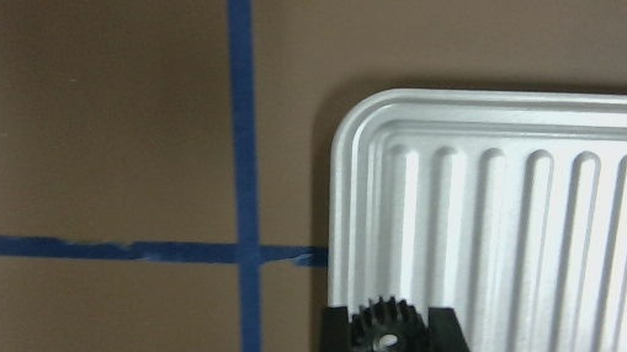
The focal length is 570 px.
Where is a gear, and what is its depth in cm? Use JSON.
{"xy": [388, 329], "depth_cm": 14.5}
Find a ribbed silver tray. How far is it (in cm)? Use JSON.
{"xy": [567, 218], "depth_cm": 25.2}
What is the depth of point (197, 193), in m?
0.250
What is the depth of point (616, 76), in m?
0.240
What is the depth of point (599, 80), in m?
0.240
